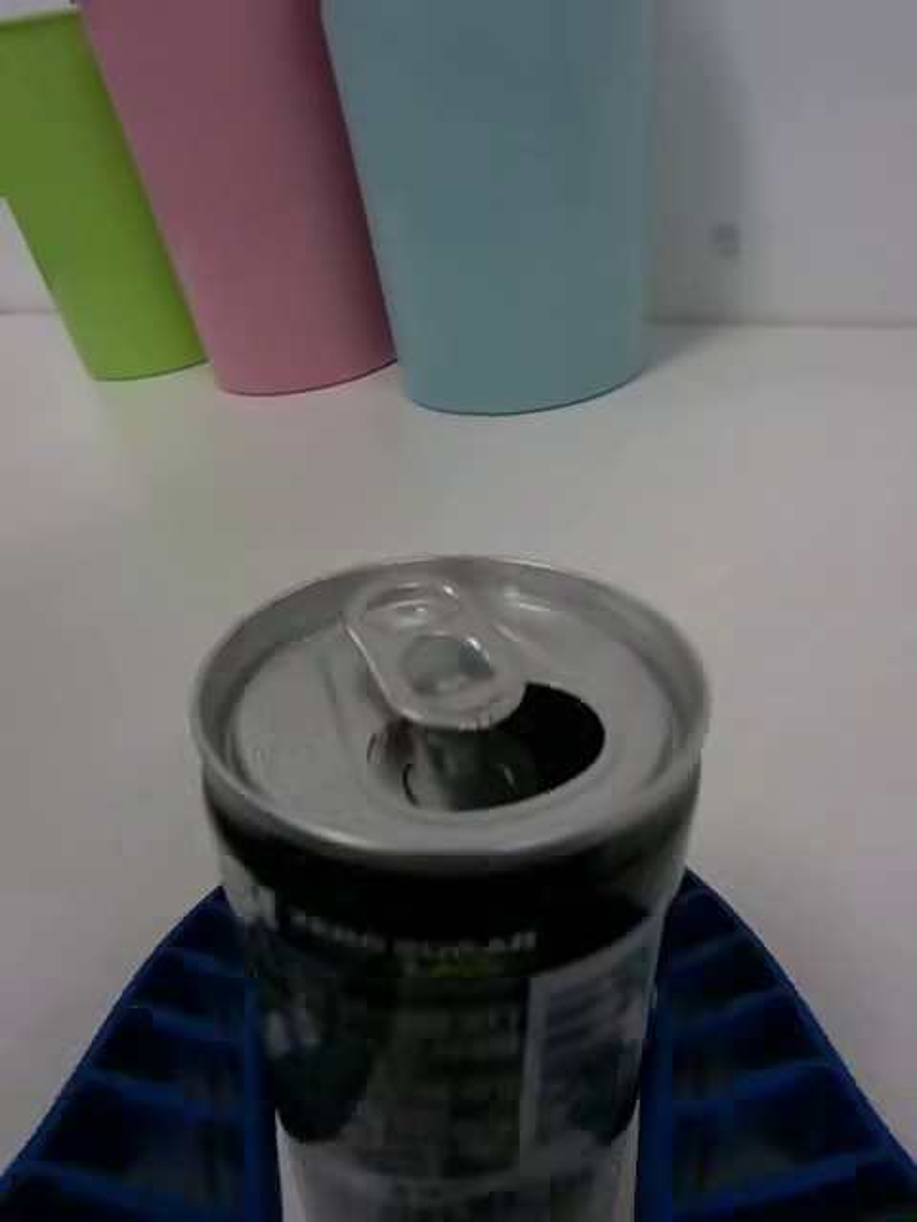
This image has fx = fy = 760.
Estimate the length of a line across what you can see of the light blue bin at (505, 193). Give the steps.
Real size ≈ 14.3 cm
Edges: (367, 206), (644, 206)
Size in the image = 644 - 367 = 277 px
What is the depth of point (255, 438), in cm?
44.3
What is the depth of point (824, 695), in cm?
20.9
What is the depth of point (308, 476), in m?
0.384
